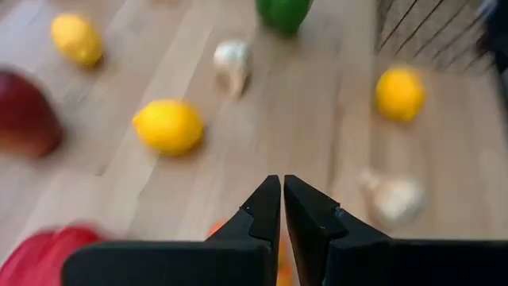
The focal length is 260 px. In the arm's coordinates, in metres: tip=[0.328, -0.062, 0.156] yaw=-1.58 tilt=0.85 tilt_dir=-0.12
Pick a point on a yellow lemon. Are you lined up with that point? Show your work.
Yellow lemon: pixel (168, 125)
Where the gripper would land if it went straight down: (245, 243)
Offset right in the picture ≈ -0.082 m
Offset up in the picture ≈ 0.102 m
Picture right, in the arm's axes = (cos(yaw), sin(yaw)) = (cos(-1.58), sin(-1.58)) = (-0.009, -1.000)
Picture up, in the arm's axes = (-sin(yaw), cos(yaw)) = (1.000, -0.009)
Move = offset right * picture right + offset up * picture up = -0.082 * (-0.009, -1.000) + 0.102 * (1.000, -0.009) = (0.103, 0.081) m
New position = tip + move = (0.328, -0.062) + (0.103, 0.081) = (0.431, 0.019) m
Length of the move = sqrt(0.103^2 + 0.081^2) = 0.131 m
Lined up (within 0.02 m)? 0.131 >= 0.02, so no
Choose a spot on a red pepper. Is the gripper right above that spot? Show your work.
Red pepper: pixel (30, 268)
Where the gripper would land if it went straight down: (245, 243)
Offset right in the picture ≈ -0.149 m
Offset up in the picture ≈ -0.026 m
Picture right, in the arm's axes = (cos(yaw), sin(yaw)) = (cos(-1.58), sin(-1.58)) = (-0.009, -1.000)
Picture up, in the arm's axes = (-sin(yaw), cos(yaw)) = (1.000, -0.009)
Move = offset right * picture right + offset up * picture up = -0.149 * (-0.009, -1.000) + (-0.026) * (1.000, -0.009) = (-0.025, 0.149) m
New position = tip + move = (0.328, -0.062) + (-0.025, 0.149) = (0.303, 0.087) m
Length of the move = sqrt((-0.025)^2 + 0.149^2) = 0.151 m
Lined up (within 0.02 m)? 0.151 >= 0.02, so no
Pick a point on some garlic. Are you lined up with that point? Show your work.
Garlic: pixel (232, 52)
Where the gripper would land if it went straight down: (245, 243)
Offset right in the picture ≈ -0.024 m
Offset up in the picture ≈ 0.209 m
Picture right, in the arm's axes = (cos(yaw), sin(yaw)) = (cos(-1.58), sin(-1.58)) = (-0.009, -1.000)
Picture up, in the arm's axes = (-sin(yaw), cos(yaw)) = (1.000, -0.009)
Move = offset right * picture right + offset up * picture up = -0.024 * (-0.009, -1.000) + 0.209 * (1.000, -0.009) = (0.209, 0.022) m
New position = tip + move = (0.328, -0.062) + (0.209, 0.022) = (0.537, -0.040) m
Length of the move = sqrt(0.209^2 + 0.022^2) = 0.210 m
Lined up (within 0.02 m)? 0.210 >= 0.02, so no
